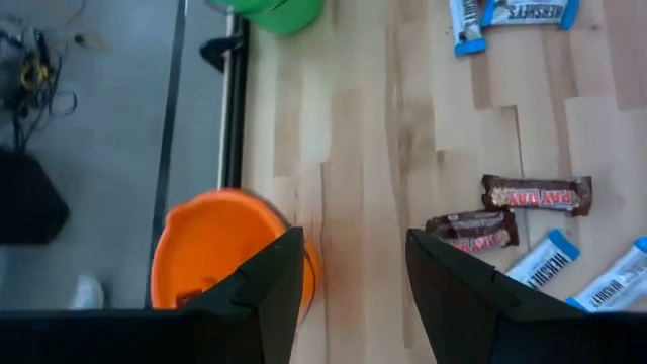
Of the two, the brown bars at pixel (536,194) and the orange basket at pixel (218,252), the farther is the orange basket.
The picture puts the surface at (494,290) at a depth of 7 centimetres.
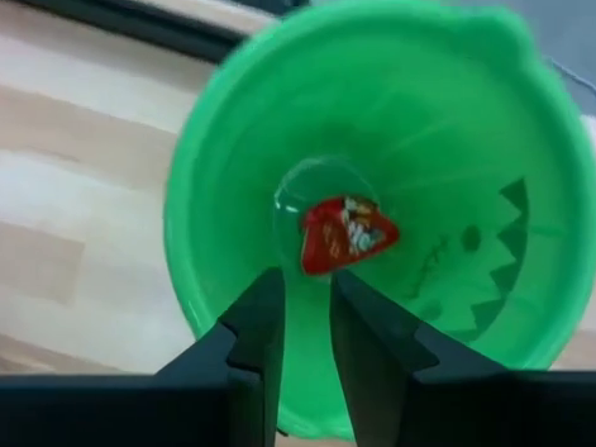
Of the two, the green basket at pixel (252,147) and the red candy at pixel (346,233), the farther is the red candy.
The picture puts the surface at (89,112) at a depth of 27 centimetres.
